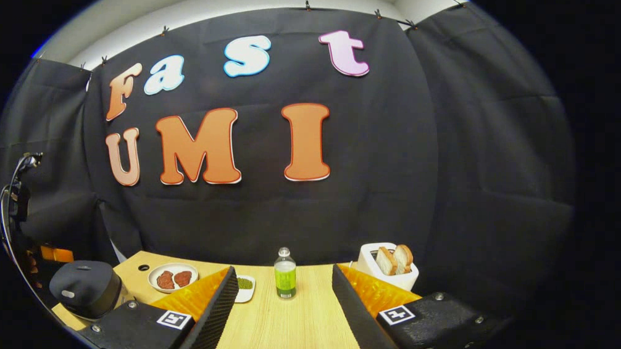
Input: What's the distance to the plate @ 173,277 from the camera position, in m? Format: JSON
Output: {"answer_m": 0.496}
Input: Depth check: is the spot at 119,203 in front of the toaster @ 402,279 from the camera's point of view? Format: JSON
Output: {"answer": false}
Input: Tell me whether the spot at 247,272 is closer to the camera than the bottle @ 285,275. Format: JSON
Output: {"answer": false}
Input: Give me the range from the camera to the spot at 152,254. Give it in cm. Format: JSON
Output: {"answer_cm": 65.4}
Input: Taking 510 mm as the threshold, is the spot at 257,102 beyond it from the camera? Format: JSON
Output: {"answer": true}
